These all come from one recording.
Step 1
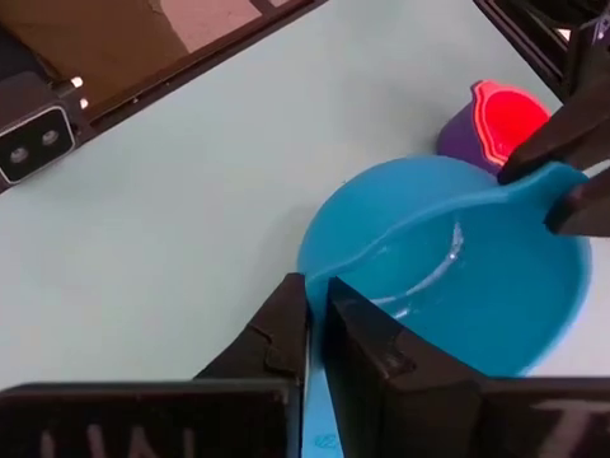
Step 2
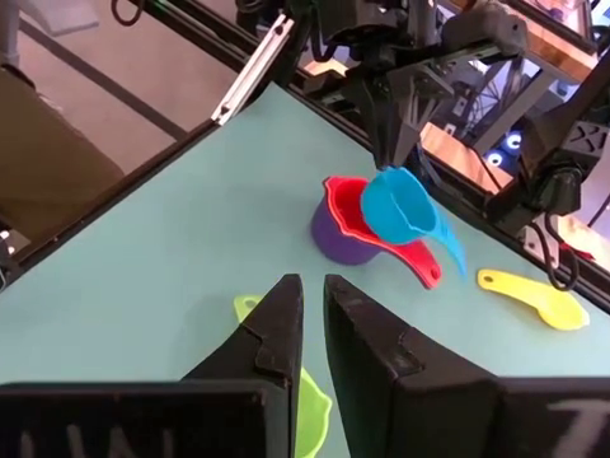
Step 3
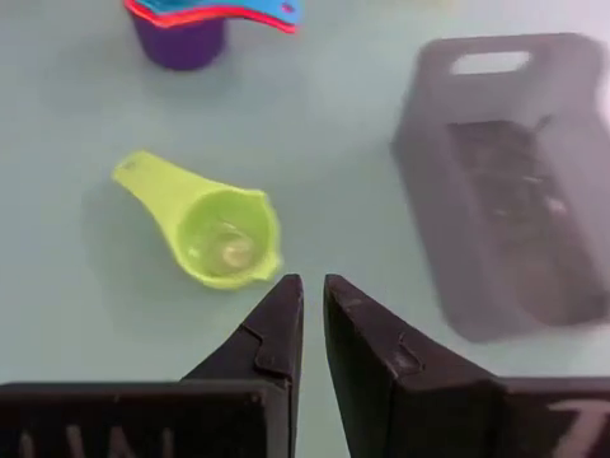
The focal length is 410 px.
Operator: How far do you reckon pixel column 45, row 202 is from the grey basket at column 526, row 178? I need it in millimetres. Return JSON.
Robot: {"answer_mm": 380}
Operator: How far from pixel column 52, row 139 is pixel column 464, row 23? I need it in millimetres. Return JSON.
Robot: {"answer_mm": 405}
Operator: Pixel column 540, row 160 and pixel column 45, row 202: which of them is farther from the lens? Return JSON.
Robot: {"answer": "pixel column 540, row 160"}
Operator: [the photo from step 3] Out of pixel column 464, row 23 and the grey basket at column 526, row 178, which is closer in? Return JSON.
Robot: {"answer": "grey basket at column 526, row 178"}
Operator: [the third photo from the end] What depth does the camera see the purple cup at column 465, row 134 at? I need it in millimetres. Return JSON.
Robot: {"answer_mm": 321}
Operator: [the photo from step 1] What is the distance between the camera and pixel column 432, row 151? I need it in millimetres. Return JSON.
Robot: {"answer_mm": 372}
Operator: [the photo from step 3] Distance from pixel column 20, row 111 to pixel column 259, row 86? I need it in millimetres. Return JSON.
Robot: {"answer_mm": 203}
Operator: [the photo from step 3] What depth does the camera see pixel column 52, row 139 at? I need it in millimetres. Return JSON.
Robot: {"answer_mm": 320}
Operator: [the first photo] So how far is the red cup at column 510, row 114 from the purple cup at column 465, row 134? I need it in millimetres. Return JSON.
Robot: {"answer_mm": 44}
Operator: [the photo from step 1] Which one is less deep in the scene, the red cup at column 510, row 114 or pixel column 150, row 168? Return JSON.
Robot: {"answer": "pixel column 150, row 168"}
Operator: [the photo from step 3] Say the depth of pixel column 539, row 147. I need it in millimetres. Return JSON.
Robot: {"answer_mm": 362}
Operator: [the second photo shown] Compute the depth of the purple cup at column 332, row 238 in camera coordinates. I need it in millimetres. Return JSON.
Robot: {"answer_mm": 418}
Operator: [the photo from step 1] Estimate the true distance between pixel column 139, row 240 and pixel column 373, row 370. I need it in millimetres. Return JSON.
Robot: {"answer_mm": 225}
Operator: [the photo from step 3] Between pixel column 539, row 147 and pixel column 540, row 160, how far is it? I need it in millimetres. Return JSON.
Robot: {"answer_mm": 14}
